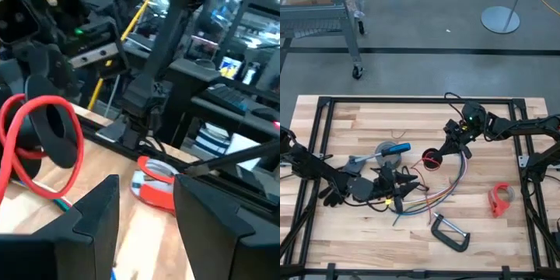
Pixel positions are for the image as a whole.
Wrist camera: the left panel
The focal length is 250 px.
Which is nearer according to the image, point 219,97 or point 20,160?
point 20,160

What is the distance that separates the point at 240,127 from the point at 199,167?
0.40m

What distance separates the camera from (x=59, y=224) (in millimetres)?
62

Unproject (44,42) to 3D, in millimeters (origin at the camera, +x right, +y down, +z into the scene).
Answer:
(-98, -100, 251)

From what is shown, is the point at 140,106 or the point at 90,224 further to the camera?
the point at 140,106

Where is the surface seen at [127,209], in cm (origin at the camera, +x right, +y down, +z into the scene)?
(-2.1, 11.8, 42.5)

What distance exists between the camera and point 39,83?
0.553 ft

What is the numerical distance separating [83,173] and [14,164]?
1.102ft

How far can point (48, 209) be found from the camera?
35.8cm

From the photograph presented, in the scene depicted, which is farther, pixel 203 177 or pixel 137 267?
pixel 203 177

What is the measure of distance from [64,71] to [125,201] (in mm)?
274

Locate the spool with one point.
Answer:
(35, 140)

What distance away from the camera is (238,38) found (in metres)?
3.33

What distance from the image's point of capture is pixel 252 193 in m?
0.62

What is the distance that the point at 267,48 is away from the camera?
329.8cm

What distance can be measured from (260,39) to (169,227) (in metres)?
3.49

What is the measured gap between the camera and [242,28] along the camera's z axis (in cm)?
326.2

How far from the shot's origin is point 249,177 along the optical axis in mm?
676
